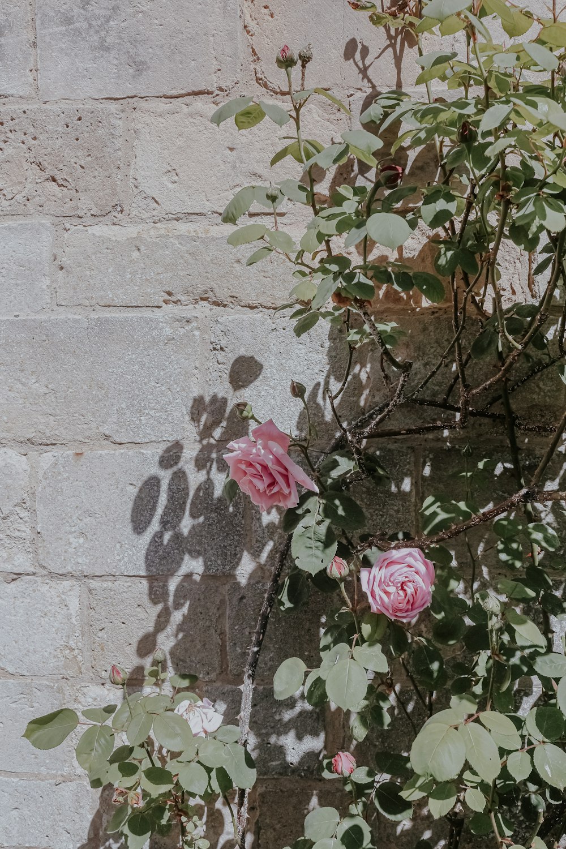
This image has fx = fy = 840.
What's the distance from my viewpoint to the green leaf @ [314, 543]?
Approx. 88.4 cm
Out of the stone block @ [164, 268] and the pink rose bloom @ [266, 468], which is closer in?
The pink rose bloom
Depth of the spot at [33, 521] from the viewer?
Approx. 107.5 cm
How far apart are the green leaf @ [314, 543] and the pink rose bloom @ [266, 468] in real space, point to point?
Approx. 9.9 cm
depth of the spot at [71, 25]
Approx. 108.8 cm
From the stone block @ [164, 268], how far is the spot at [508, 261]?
Approx. 42.9 cm
